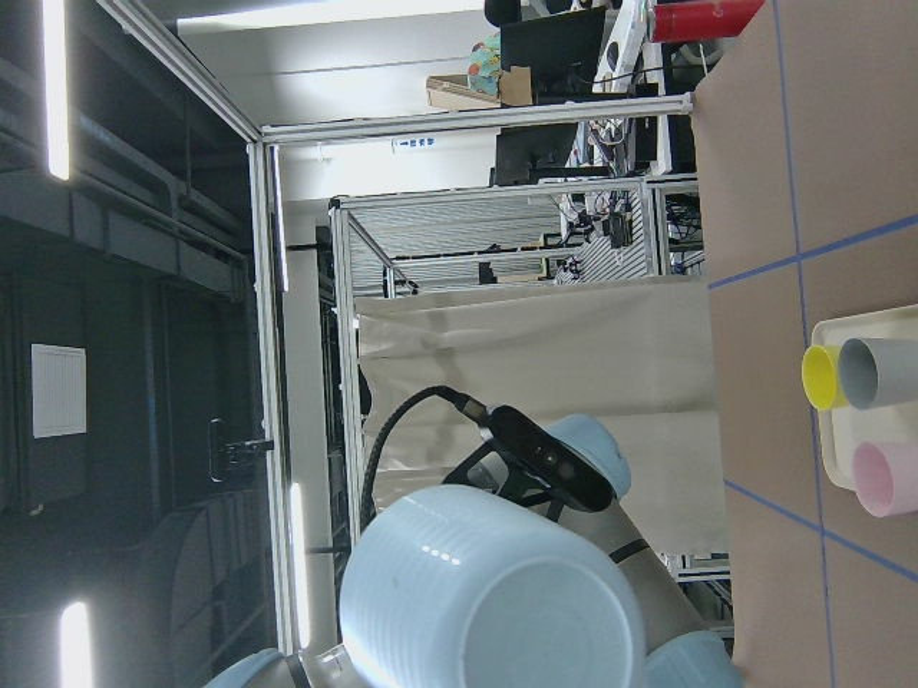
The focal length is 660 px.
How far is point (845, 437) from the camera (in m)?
0.870
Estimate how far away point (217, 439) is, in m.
1.342
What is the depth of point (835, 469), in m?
0.895
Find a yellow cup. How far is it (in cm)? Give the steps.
Pixel: (821, 359)
Edges: (818, 346), (827, 409)
Apparent size = √((827 - 818)² + (409 - 346)²) = 64 px
Real size ≈ 7.3 cm
Distance = focal length × real size / apparent size = 660 × 7.3 / 64 = 75.3 cm
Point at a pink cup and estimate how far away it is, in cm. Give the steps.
Pixel: (884, 465)
Edges: (885, 443), (885, 516)
Apparent size = 516 - 443 = 73 px
Real size ≈ 7.2 cm
Distance = focal length × real size / apparent size = 660 × 7.2 / 73 = 65.1 cm
